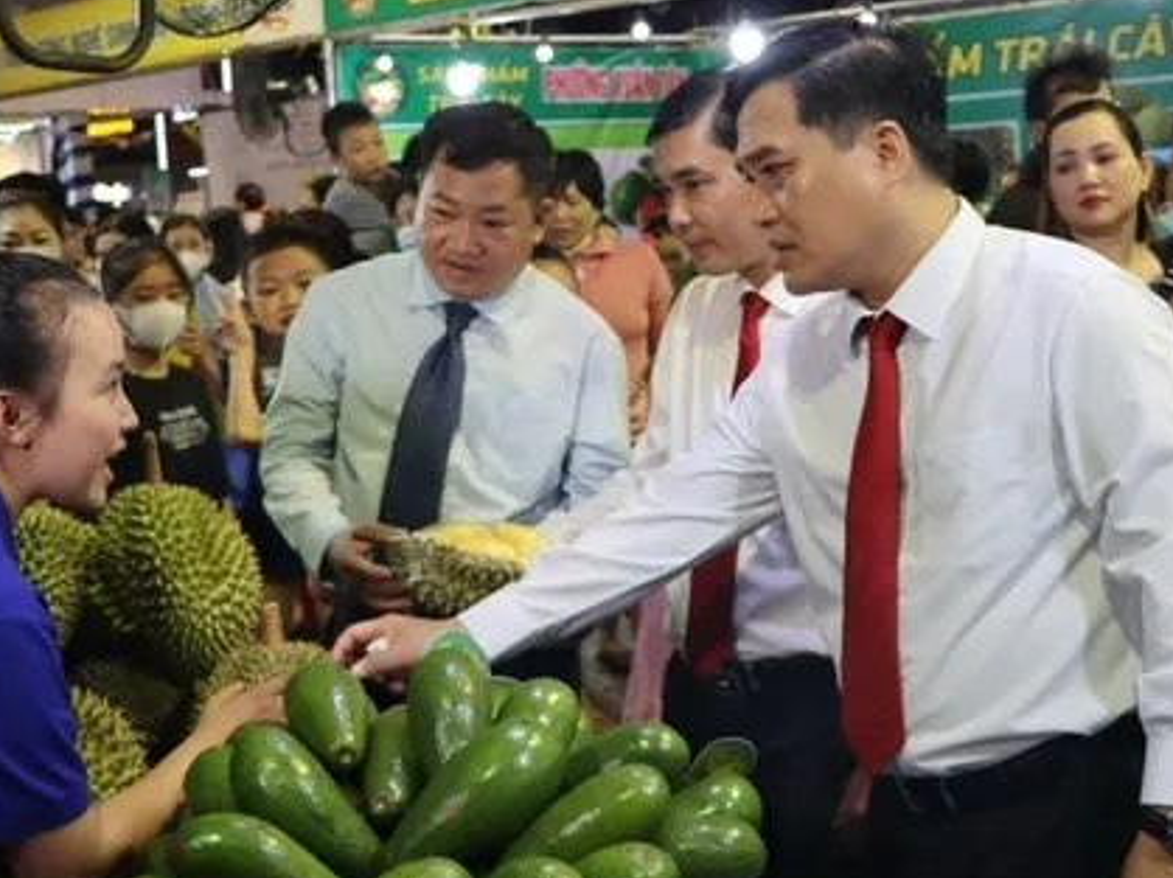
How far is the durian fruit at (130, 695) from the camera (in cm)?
221.5
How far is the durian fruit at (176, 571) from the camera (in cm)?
221.9
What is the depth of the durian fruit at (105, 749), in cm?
207.4
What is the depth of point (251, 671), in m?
2.145
